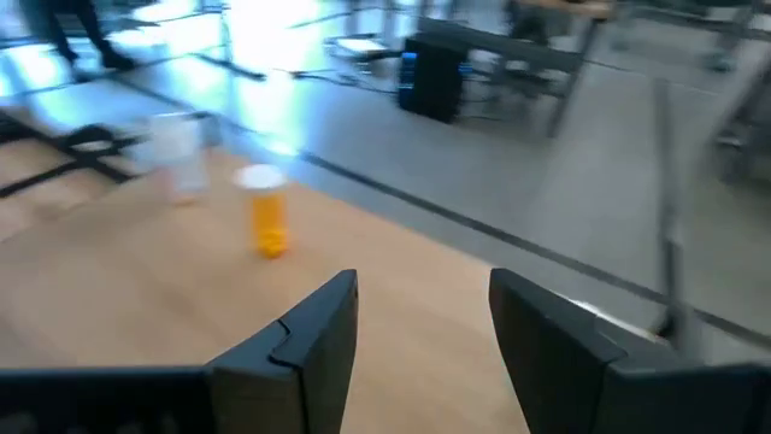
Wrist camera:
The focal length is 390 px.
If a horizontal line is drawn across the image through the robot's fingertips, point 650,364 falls below it.
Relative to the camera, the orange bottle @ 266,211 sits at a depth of 24.4 cm.
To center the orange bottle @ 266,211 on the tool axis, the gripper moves 9.0 cm to the left and 2.7 cm down.
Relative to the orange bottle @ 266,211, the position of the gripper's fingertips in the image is lower.
